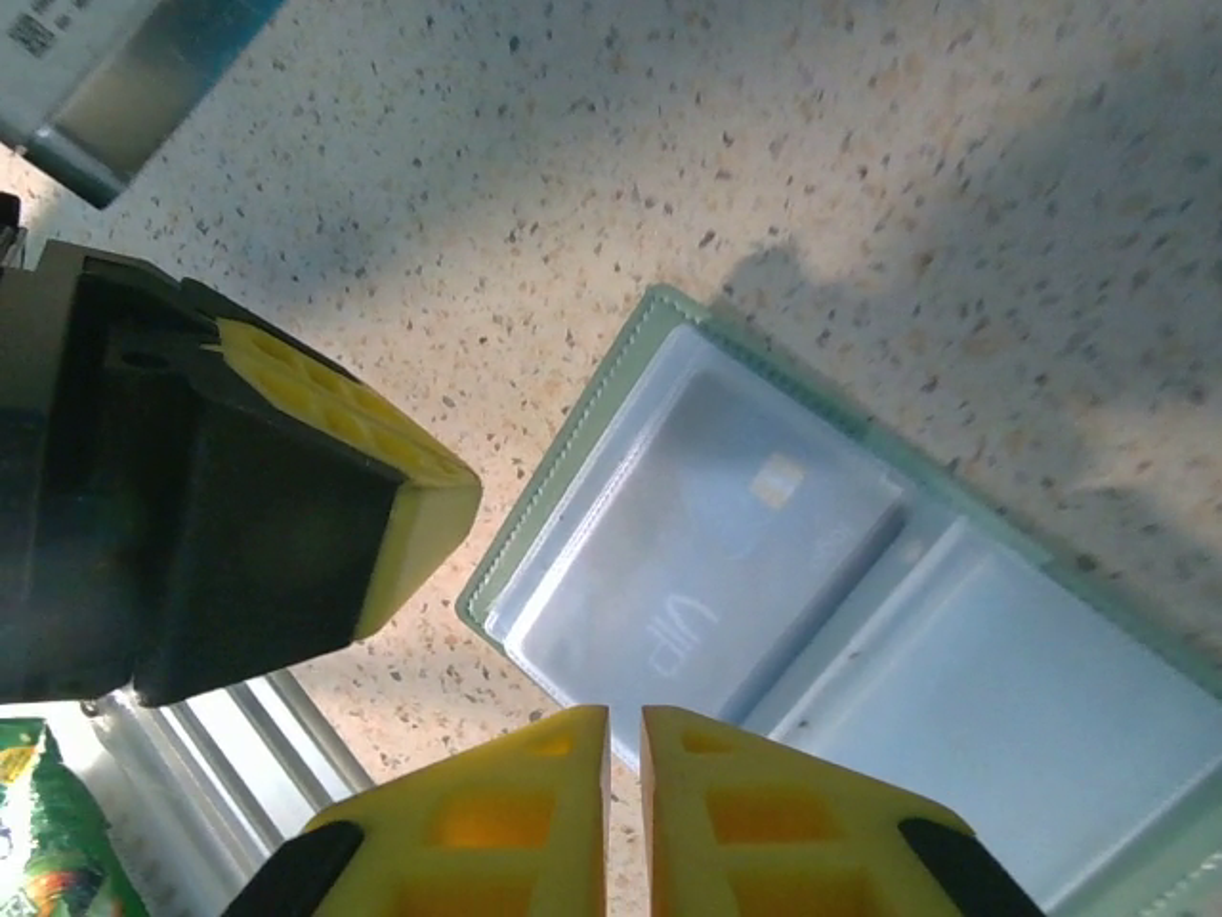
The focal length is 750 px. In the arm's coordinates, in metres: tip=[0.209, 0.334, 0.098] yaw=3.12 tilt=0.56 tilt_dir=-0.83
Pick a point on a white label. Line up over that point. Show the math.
White label: pixel (77, 39)
Where the gripper would land: (765, 603)
Error right in the picture ≈ -0.056 m
Error up in the picture ≈ 0.085 m
Picture right, in the arm's axes = (cos(yaw), sin(yaw)) = (cos(3.12), sin(3.12)) = (-1.000, 0.022)
Picture up, in the arm's axes = (-sin(yaw), cos(yaw)) = (-0.022, -1.000)
Move = error right * picture right + error up * picture up = -0.056 * (-1.000, 0.022) + 0.085 * (-0.022, -1.000) = (0.054, -0.086) m
Target = tip + move = (0.209, 0.334) + (0.054, -0.086) = (0.263, 0.248) m
Length of the move = sqrt(0.054^2 + (-0.086)^2) = 0.102 m
Lined up to begin with (within 0.02 m)? 0.102 >= 0.02, so no
